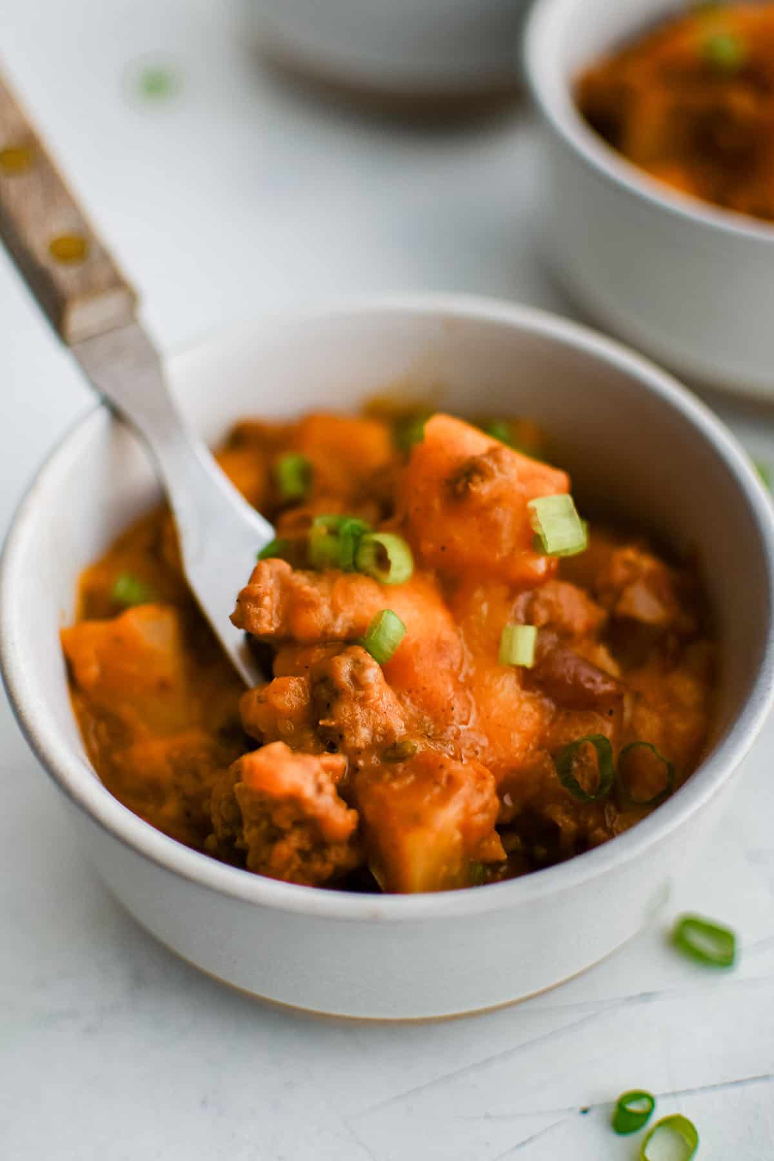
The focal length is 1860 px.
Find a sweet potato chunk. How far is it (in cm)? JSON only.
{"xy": [476, 503], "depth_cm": 30.3}
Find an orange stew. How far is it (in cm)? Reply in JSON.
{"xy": [396, 663], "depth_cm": 29.7}
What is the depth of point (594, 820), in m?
0.296
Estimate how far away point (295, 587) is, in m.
0.301
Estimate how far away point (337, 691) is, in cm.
28.6
